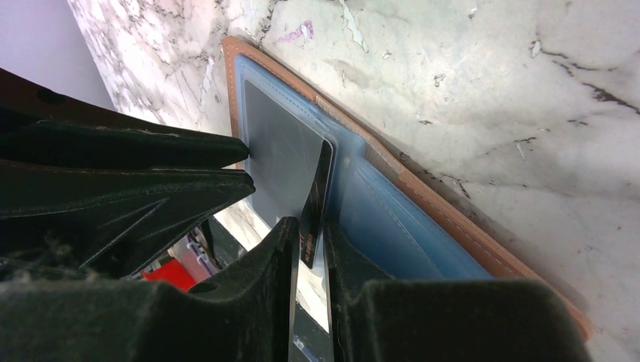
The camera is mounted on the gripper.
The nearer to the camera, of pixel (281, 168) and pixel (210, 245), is pixel (281, 168).
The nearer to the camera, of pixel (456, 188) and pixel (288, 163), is pixel (456, 188).
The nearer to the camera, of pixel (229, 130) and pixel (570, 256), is pixel (570, 256).
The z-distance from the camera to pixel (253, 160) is 0.167 m.
